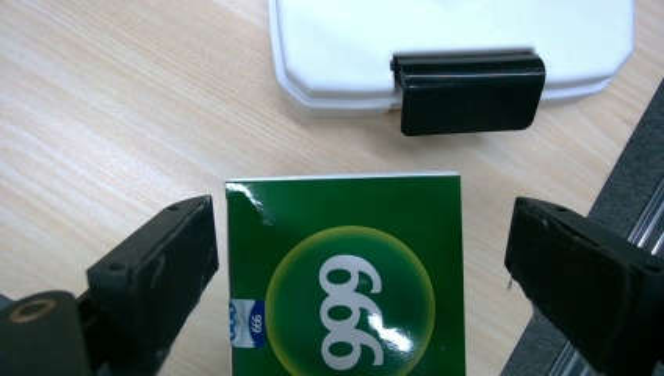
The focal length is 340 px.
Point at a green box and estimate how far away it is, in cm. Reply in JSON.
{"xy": [346, 249], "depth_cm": 10.9}
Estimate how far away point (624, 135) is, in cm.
19.1
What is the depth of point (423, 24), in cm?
15.9
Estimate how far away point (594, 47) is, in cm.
16.2
